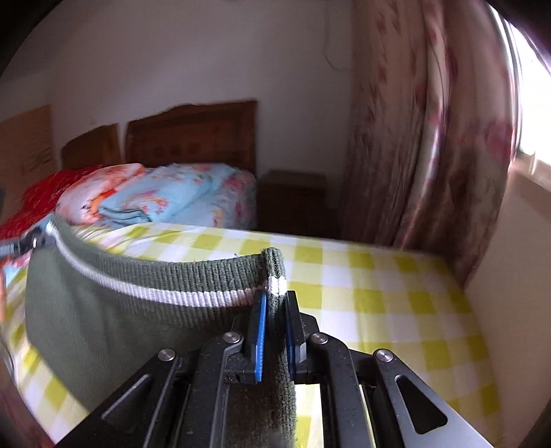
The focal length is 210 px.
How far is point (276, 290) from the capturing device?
4.52 inches

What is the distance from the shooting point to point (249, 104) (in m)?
1.431

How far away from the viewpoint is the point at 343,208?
147.4 cm

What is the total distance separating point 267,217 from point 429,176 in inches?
51.04

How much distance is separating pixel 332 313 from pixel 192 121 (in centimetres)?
187.4

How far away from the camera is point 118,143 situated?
184.7 centimetres

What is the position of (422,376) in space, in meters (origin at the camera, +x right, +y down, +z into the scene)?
(0.209, 0.190, 0.193)

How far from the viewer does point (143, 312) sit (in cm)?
14.0

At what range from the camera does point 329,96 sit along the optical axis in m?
1.328

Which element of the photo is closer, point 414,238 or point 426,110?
point 426,110

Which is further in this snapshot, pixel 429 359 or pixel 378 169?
pixel 378 169

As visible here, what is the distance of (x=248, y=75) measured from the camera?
1.353 m

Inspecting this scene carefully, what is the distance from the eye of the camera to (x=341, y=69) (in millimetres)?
1184

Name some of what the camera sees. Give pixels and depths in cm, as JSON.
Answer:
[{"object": "ribbed hem", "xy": [155, 279], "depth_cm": 14.1}, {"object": "wooden headboard", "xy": [193, 134], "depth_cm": 161.1}, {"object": "nightstand", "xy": [293, 196], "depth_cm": 148.1}]

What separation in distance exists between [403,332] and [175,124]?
2097mm

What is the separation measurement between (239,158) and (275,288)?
1.703 m

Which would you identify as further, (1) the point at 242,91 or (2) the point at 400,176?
(1) the point at 242,91

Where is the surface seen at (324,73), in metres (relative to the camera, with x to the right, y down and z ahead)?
(0.405, -1.279, 1.236)
